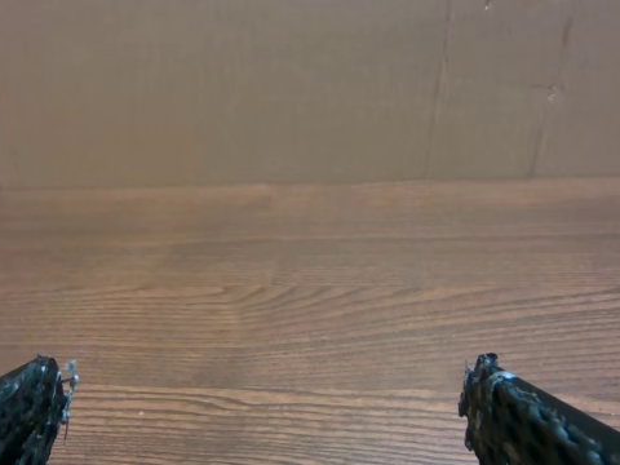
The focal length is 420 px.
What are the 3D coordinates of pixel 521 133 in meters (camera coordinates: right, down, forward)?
(0.283, -0.133, 0.592)

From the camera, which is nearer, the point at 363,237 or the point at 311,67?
the point at 363,237

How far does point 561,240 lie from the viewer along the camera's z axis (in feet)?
1.542

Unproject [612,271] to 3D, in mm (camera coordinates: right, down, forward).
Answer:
(284, 37, 420)

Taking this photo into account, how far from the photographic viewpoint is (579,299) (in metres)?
0.383

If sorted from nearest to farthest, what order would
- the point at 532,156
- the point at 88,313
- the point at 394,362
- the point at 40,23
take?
the point at 394,362
the point at 88,313
the point at 40,23
the point at 532,156

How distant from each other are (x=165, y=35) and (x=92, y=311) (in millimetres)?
363

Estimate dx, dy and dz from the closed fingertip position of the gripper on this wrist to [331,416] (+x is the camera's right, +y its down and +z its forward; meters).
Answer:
(0.023, 0.087, 0.182)

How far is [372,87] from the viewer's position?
559 mm

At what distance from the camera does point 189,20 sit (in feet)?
1.693

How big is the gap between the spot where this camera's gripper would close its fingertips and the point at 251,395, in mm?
214

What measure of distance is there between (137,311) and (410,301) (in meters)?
0.245

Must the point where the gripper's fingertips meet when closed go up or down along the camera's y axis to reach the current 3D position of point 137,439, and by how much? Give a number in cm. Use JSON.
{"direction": "down", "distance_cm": 9.9}

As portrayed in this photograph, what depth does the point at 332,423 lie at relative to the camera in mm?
273

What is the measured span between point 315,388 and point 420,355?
86 millimetres

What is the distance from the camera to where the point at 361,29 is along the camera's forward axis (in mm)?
526

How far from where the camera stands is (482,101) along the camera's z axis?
571 mm

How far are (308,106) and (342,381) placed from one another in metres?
0.386

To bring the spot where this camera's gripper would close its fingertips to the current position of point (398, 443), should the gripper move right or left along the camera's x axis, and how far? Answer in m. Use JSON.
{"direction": "right", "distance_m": 0.064}

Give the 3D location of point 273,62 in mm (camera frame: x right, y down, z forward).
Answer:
(-49, -221, 542)

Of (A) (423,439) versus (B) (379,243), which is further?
(B) (379,243)

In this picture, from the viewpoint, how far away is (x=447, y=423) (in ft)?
0.900

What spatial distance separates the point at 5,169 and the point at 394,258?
23.56 inches

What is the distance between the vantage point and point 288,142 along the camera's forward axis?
0.593 m

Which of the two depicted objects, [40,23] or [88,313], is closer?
[88,313]

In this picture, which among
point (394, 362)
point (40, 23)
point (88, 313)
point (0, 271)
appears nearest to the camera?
point (394, 362)

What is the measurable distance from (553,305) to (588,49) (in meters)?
0.357
